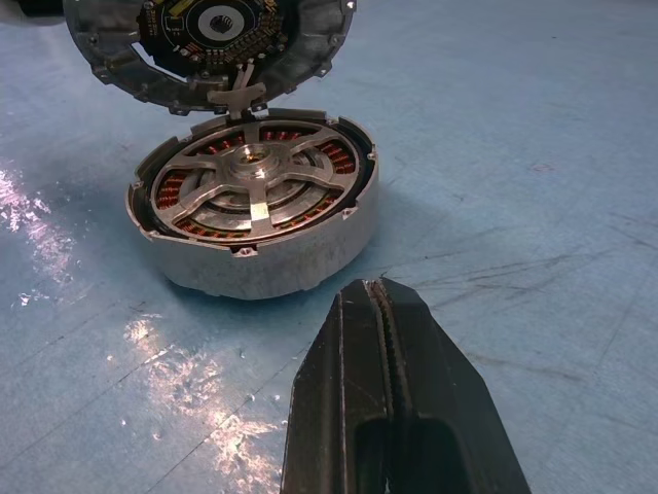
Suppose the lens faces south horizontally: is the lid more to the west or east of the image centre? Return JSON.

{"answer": "east"}

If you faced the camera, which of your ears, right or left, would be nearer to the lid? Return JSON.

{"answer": "right"}

